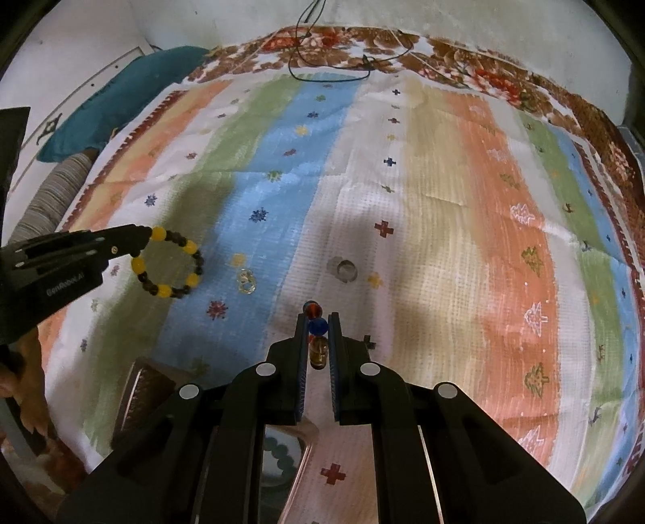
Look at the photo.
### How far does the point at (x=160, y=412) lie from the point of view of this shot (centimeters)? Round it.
About 5 cm.

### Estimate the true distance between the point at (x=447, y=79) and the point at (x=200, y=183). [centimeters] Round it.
About 62 cm.

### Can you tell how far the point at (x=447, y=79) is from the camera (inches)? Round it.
About 17 in.

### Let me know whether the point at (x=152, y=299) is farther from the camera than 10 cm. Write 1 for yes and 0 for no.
1

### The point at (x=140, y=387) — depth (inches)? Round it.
About 5 in.

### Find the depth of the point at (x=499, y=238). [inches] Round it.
About 9 in.

